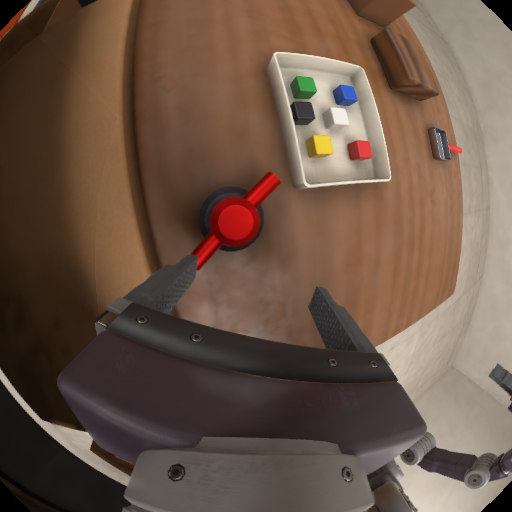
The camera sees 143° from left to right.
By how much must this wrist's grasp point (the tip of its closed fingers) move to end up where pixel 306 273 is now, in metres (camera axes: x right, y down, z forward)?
(0.069, -0.001, 0.087)

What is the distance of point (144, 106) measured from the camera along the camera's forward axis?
0.18 m

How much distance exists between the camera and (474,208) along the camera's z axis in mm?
1541

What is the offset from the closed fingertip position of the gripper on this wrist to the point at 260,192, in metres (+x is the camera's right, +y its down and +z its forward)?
(0.005, -0.085, 0.004)

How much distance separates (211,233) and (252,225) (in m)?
0.04

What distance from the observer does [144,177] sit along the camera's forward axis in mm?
201

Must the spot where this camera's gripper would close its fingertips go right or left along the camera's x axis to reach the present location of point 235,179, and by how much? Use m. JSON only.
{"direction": "left", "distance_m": 0.023}

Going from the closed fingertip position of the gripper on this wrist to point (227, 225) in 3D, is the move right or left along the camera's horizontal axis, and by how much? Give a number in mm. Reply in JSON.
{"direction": "left", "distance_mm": 24}

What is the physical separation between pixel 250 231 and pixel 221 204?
0.112ft

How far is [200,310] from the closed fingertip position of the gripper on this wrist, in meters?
0.11

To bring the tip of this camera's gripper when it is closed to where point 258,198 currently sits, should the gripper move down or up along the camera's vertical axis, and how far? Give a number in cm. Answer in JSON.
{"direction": "up", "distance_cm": 7.9}

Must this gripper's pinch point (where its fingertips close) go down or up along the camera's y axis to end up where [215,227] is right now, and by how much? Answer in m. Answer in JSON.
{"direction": "up", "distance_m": 0.049}

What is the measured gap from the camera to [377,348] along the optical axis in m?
1.54

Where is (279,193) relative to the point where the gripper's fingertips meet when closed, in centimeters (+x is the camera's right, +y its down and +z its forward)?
(2.9, -10.0, 5.4)

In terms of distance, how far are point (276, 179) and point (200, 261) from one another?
108 mm

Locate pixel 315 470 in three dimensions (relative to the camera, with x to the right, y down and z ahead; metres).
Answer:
(0.011, 0.038, 0.021)

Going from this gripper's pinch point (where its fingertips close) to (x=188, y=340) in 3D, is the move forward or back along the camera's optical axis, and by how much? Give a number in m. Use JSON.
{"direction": "back", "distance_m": 0.123}

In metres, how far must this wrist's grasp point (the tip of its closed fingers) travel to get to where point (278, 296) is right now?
0.10

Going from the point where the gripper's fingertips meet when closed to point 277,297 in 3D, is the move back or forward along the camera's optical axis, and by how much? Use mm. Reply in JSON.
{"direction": "forward", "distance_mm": 87}

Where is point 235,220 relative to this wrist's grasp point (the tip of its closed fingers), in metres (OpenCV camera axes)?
(-0.017, -0.055, -0.014)
